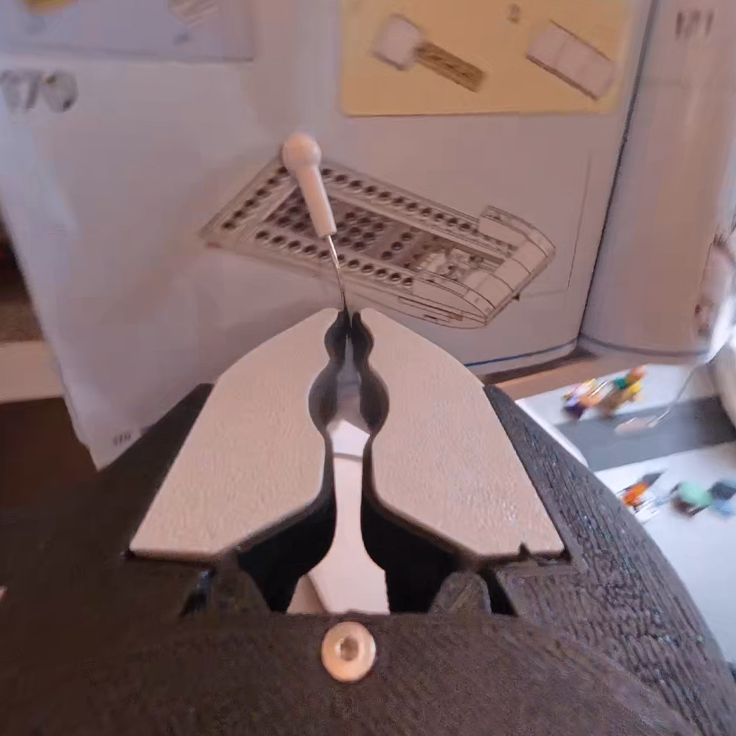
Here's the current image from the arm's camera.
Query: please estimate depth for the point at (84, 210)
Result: 9.8 centimetres.
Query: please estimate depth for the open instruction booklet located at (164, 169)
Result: 10.2 centimetres.
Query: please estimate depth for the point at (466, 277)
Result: 15.4 centimetres.
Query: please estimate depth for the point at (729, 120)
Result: 15.1 centimetres.
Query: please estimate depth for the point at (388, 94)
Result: 11.7 centimetres.
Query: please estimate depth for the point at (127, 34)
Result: 8.7 centimetres.
